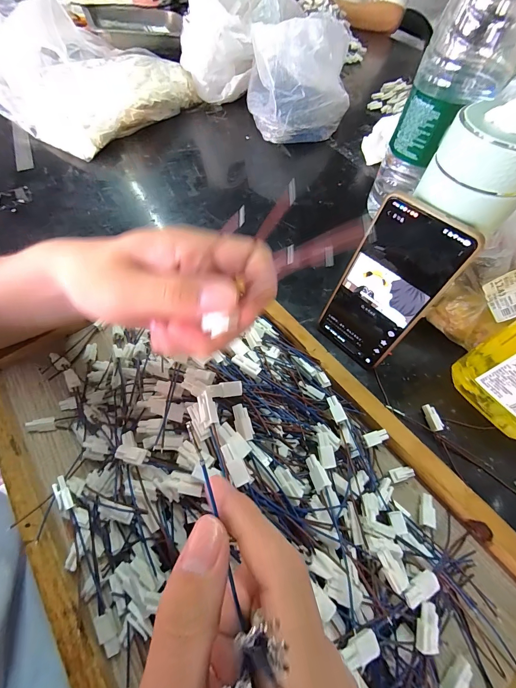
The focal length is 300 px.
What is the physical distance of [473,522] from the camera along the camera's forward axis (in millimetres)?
264

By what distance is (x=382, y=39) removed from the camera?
1.023m

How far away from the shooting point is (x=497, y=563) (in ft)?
0.875

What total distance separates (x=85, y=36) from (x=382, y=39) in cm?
100.1

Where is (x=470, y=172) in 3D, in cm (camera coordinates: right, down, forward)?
(14.5, -11.8, 20.4)

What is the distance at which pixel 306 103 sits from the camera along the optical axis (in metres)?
0.531

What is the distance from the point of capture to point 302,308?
14.96 inches

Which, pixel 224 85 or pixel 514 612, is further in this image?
pixel 224 85

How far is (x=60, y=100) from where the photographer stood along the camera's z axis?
54.8cm

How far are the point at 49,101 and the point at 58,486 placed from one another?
28.58 inches

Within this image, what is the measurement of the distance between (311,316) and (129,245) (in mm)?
258

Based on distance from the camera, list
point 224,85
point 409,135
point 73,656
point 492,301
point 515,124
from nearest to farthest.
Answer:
point 515,124, point 73,656, point 492,301, point 409,135, point 224,85

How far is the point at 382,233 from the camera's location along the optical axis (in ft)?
1.376

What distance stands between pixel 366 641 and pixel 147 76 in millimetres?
848

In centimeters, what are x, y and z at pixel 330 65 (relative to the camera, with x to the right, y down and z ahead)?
(12.8, -50.1, 51.2)

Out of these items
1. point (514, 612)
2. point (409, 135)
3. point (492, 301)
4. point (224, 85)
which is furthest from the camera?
point (224, 85)

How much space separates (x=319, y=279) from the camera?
1.331 ft

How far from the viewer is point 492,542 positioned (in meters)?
0.259

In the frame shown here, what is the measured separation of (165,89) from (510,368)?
28.59 inches

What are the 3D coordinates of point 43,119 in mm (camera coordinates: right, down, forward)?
(-428, -448, 558)

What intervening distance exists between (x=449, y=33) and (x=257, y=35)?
1.178ft

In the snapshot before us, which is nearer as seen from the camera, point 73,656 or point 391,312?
point 73,656

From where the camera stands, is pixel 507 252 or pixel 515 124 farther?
pixel 507 252
